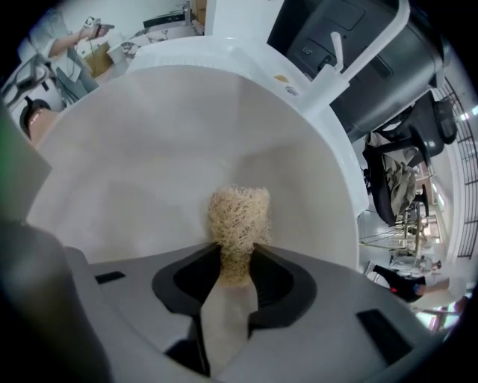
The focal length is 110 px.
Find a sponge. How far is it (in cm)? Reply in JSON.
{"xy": [240, 215], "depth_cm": 9.1}
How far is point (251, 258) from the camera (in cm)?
9.0
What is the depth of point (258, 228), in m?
0.093
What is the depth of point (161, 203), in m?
0.111
